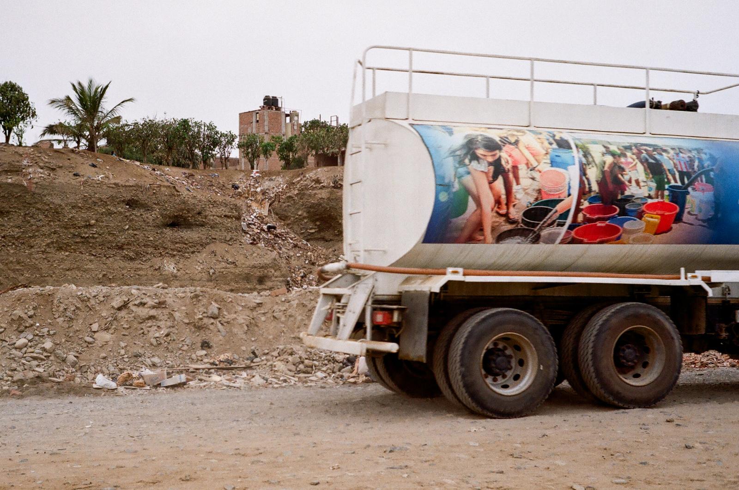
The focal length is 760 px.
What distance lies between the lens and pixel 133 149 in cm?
4175

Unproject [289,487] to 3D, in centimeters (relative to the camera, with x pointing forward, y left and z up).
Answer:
(521, 55, -167)

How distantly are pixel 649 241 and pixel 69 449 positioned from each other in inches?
261

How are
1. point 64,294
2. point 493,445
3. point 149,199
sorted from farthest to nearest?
point 149,199 > point 64,294 > point 493,445

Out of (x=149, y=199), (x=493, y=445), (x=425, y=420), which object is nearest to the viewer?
(x=493, y=445)

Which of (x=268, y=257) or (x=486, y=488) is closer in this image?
(x=486, y=488)

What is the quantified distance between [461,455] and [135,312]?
8.93 m

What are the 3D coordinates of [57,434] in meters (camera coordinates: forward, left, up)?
(7.53, 3.10, -1.89)

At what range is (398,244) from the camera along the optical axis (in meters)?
8.31

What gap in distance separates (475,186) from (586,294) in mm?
2041

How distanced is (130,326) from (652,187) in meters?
9.04

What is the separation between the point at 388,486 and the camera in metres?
5.21

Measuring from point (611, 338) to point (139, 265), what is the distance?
1935cm

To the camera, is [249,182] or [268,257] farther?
[249,182]

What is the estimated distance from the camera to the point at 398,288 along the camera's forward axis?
8344 millimetres

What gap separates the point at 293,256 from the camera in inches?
1122

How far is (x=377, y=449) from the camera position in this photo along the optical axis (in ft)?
21.4

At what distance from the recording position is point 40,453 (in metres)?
6.50

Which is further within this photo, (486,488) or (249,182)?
(249,182)

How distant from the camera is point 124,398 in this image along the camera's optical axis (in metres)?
10.3

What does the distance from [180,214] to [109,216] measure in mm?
2471

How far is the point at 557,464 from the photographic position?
19.3 feet

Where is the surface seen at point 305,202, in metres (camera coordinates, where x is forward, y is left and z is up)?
(31.06, 2.60, 1.74)
